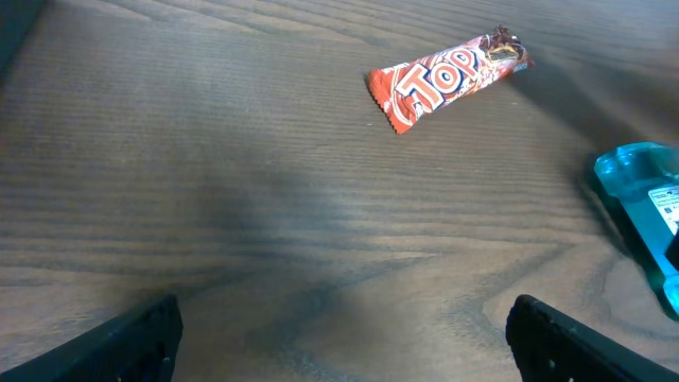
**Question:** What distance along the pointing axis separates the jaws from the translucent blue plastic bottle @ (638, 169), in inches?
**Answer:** 6.5 inches from the fingertips.

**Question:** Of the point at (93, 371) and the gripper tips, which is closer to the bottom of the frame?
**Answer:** The point at (93, 371) is nearer the bottom of the frame than the gripper tips.

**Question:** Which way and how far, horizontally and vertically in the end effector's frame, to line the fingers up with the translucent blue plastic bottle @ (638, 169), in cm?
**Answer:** Shift 22.2 centimetres to the right and 2.5 centimetres down.

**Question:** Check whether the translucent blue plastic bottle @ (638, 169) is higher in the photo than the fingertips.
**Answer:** Yes.

